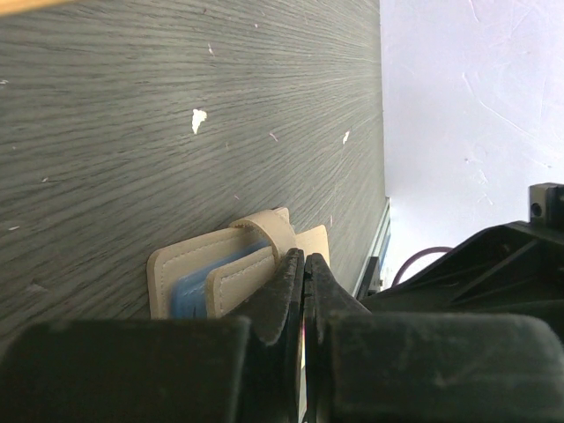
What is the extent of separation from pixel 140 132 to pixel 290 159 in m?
0.115

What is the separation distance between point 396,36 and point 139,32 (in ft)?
1.819

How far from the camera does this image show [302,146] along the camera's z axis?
0.763ft

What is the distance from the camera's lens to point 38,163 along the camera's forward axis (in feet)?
0.262

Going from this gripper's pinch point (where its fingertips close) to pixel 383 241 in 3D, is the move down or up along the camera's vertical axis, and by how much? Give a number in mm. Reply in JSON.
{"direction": "down", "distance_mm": 29}

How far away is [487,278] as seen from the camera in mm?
140

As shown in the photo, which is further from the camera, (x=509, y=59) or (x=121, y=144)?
(x=509, y=59)

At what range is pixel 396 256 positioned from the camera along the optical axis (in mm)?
707

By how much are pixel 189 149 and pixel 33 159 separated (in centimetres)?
5.2

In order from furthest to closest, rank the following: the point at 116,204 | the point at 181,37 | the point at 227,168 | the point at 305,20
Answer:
the point at 305,20 → the point at 227,168 → the point at 181,37 → the point at 116,204

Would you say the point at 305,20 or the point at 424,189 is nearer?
the point at 305,20

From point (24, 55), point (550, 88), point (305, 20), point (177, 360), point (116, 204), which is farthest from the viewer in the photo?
point (550, 88)

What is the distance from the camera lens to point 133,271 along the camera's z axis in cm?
10.4

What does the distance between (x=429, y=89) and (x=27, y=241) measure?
0.607m

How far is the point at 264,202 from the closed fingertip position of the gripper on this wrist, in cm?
4.3

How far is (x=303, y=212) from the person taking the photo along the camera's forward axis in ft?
0.775

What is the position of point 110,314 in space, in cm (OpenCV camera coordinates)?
(-4.3, 2.6, 9.7)

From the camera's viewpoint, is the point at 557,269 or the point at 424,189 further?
the point at 424,189

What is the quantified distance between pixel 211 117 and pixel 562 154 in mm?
611

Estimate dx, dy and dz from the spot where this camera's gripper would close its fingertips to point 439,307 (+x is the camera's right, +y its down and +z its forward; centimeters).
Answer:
(5.1, 1.7, -1.0)

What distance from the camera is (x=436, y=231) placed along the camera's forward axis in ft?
2.173

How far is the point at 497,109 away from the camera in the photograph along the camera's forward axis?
0.557 metres

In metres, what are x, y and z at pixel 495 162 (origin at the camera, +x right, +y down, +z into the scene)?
(0.342, -0.078, 0.585)

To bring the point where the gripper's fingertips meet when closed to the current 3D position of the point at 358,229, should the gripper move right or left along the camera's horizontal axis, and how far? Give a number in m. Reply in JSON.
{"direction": "right", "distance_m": 0.074}

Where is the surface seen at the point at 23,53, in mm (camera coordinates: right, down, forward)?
(-50, -31, 77)

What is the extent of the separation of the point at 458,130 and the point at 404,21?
187mm

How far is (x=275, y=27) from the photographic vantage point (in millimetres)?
192
